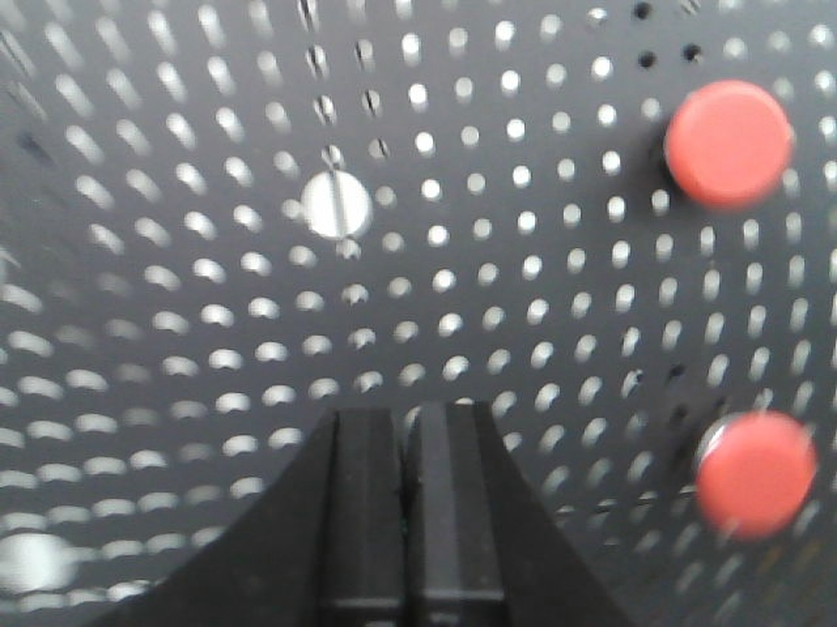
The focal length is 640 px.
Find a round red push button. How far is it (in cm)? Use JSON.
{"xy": [730, 133], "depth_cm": 20.0}
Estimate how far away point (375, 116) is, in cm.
21.3
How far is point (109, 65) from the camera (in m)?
0.206
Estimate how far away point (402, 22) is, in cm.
20.9
